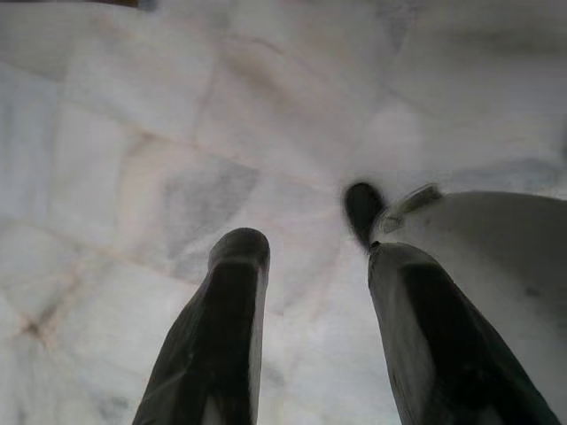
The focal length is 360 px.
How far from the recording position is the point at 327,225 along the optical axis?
2.155 feet

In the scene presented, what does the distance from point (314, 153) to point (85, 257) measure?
52.6cm

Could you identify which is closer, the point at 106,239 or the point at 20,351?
the point at 106,239

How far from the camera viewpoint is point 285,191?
0.66 metres

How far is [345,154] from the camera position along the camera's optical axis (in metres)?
0.63

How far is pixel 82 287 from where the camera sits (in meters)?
0.77

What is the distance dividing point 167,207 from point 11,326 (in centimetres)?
48.8

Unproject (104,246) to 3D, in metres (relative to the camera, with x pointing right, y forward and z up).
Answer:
(-0.374, 0.739, -0.072)

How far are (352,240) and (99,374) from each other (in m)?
0.64

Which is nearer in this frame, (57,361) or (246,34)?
(246,34)

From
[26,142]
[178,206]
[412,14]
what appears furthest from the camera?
[26,142]

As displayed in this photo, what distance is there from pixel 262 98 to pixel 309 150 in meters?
0.12

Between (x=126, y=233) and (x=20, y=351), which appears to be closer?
(x=126, y=233)

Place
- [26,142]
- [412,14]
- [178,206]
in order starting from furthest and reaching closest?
[26,142], [178,206], [412,14]

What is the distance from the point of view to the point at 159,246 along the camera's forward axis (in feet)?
2.35

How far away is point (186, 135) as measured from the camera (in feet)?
2.21

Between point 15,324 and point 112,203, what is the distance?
1.282 feet

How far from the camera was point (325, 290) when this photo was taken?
2.213 feet

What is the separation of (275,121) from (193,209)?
228 millimetres

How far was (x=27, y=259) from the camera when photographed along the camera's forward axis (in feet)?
2.58

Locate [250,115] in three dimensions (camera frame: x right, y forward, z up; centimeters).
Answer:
(-6.5, 65.1, 17.4)

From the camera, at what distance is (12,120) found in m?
0.81

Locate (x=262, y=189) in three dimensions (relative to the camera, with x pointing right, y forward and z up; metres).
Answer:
(-0.044, 0.666, 0.042)
